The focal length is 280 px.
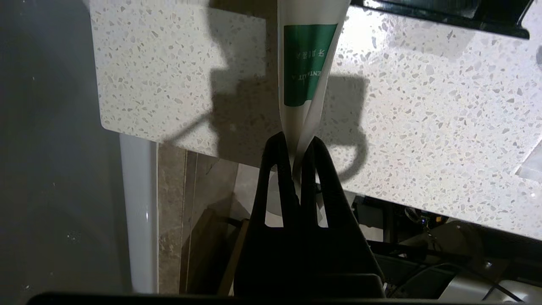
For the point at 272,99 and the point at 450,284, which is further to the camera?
the point at 450,284

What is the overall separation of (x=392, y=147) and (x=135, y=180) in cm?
53.6

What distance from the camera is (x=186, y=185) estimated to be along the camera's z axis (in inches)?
24.46

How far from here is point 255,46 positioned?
0.202 m

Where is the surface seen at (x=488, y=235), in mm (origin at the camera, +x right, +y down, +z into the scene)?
(368, 136, 462)

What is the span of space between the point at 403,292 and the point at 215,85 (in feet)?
1.229

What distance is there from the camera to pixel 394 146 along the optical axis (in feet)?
0.723

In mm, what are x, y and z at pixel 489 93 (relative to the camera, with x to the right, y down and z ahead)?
(153, -43, 192)

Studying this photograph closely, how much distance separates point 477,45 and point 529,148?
9.2 centimetres

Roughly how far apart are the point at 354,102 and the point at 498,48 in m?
0.095

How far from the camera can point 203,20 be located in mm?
200

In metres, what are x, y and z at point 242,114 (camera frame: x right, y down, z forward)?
(-0.024, -0.034, 0.229)

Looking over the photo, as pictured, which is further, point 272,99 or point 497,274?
point 497,274

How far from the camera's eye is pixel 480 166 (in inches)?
8.50

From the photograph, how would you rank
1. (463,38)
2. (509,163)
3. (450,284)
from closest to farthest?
(463,38) < (509,163) < (450,284)

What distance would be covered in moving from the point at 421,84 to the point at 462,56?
30 millimetres

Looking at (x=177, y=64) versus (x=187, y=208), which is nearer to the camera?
(x=177, y=64)

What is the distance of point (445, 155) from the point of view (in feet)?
0.710

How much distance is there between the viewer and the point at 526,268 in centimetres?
39.0

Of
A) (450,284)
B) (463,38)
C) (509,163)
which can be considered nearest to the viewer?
(463,38)

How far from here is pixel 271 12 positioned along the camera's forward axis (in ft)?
0.617

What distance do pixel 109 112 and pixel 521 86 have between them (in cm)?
32.5

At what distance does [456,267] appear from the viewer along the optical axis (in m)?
0.370
